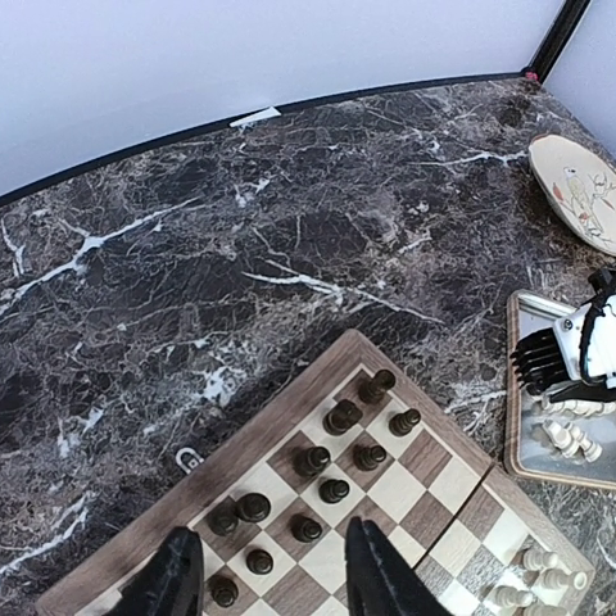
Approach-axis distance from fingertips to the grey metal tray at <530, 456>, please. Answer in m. Around 0.164 m forward.
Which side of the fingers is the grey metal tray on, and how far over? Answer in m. Looks like 0.212 m right.
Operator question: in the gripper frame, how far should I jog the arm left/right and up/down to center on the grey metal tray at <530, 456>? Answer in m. Go 0.212 m right and 0.143 m down.
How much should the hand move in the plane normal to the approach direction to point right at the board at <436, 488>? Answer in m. The gripper should go 0.111 m right and 0.127 m down.
